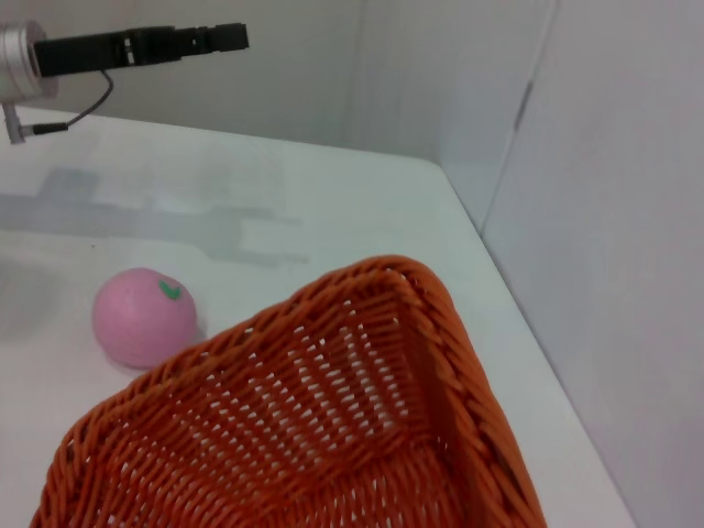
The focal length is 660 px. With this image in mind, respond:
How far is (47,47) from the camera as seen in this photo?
1.513 ft

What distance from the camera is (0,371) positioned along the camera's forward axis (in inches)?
17.39

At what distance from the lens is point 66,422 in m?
0.417

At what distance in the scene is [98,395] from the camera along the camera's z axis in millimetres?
438

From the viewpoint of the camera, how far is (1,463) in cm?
38.7
